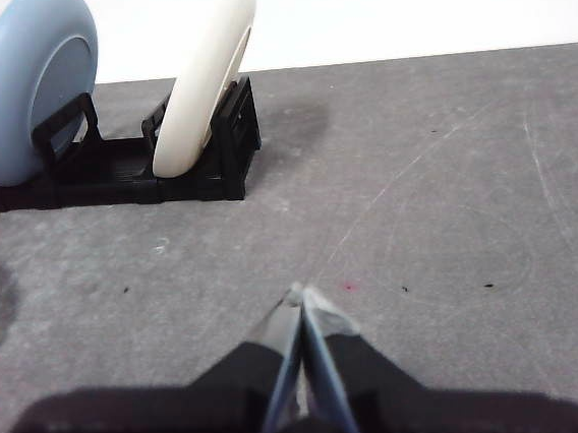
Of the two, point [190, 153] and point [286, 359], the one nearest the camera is point [286, 359].
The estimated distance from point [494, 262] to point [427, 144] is 0.187 m.
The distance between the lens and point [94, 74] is 0.501 m.
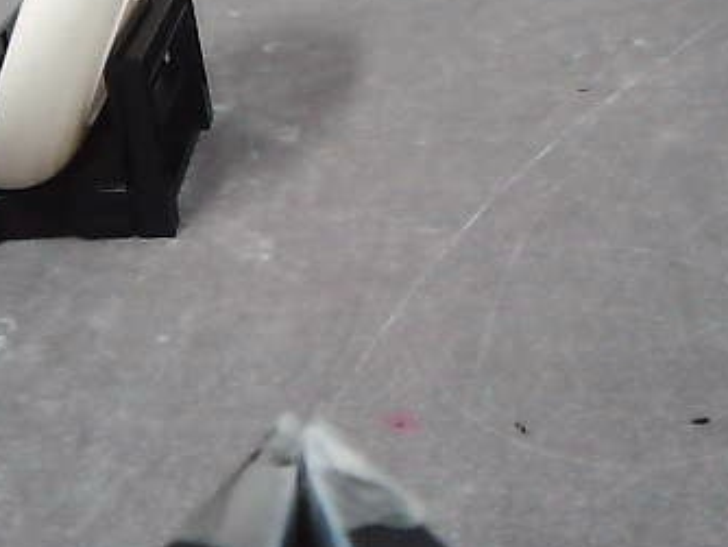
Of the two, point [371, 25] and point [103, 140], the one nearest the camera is point [103, 140].
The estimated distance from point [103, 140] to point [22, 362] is 0.107 m.
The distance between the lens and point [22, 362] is 0.349 m.
